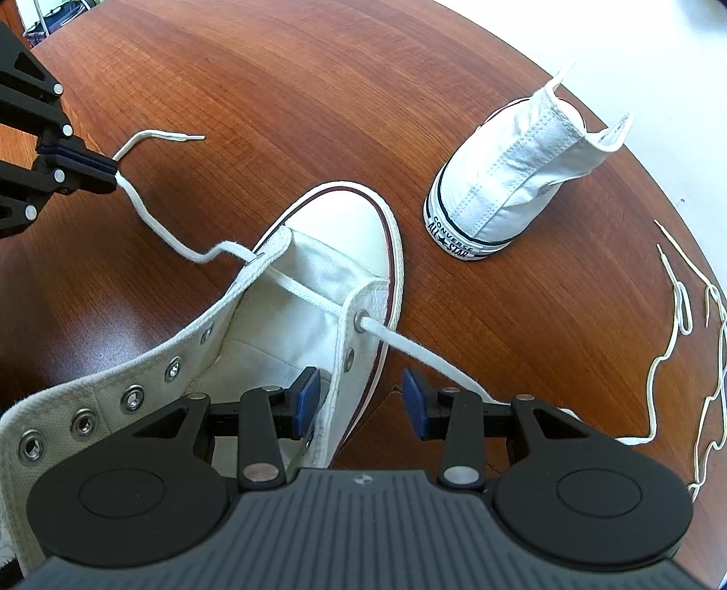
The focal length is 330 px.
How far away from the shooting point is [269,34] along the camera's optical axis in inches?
10.72

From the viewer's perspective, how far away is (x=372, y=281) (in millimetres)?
160

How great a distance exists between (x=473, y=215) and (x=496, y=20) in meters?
0.439

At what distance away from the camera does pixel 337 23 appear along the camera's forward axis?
29.8 cm

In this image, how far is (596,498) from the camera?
0.043 meters

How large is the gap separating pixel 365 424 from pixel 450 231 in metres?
0.124

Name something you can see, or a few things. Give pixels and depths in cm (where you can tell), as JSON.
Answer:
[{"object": "lace", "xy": [150, 218]}, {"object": "wooden table", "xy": [318, 91], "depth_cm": 25.1}]

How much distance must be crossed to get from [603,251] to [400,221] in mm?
208

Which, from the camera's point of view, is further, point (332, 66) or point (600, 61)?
point (600, 61)

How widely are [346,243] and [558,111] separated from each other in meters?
0.119

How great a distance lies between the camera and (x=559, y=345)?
0.726 feet

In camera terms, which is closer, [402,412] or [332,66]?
[402,412]

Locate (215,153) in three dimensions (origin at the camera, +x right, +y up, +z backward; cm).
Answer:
(-10.8, 10.2, -21.4)

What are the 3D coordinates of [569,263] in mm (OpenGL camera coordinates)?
(172, 25, -247)

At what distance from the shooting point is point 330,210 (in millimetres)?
168

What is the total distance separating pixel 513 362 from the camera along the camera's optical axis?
0.210 metres

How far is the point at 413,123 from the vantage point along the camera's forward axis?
0.258 meters

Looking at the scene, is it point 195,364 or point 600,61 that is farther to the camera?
point 600,61
